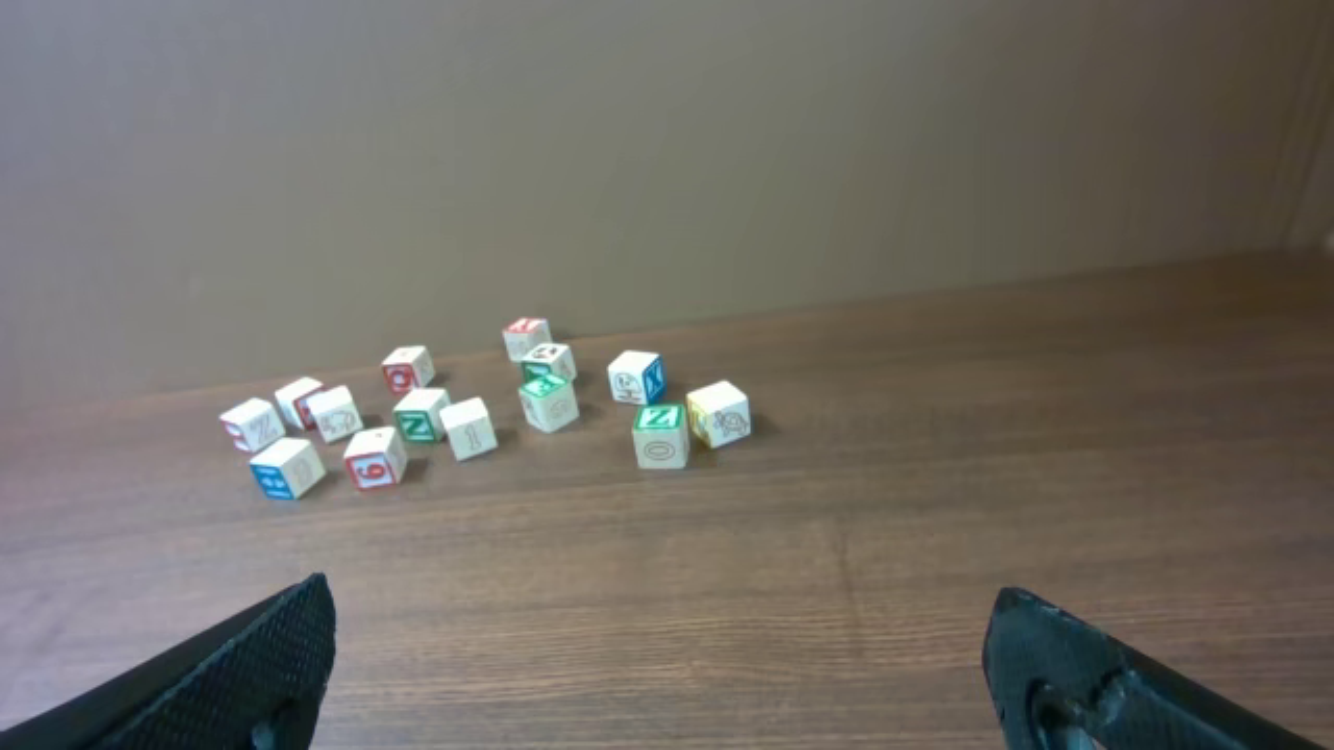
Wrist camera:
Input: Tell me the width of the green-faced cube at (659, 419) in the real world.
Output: Approximately 4 cm.
